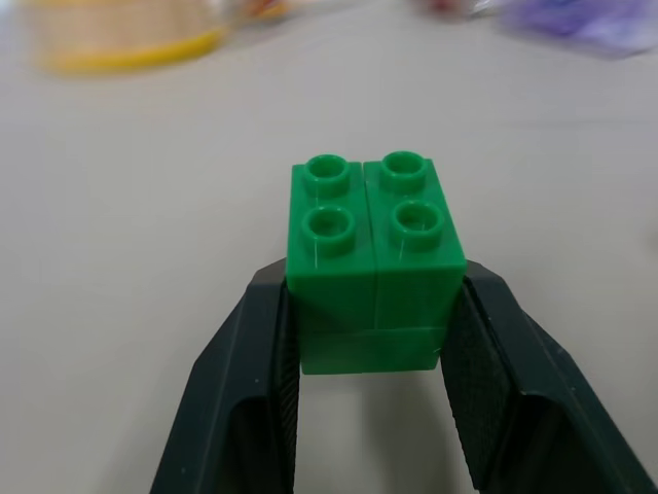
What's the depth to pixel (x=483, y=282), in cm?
roughly 7.4 centimetres
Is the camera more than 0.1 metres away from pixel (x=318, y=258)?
no
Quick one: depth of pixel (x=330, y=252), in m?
roughly 0.073 metres
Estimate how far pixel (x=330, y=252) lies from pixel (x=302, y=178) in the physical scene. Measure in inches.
roughly 0.9 inches
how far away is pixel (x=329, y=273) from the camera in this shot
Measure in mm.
roughly 72 millimetres
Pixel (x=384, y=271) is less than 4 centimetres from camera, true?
no
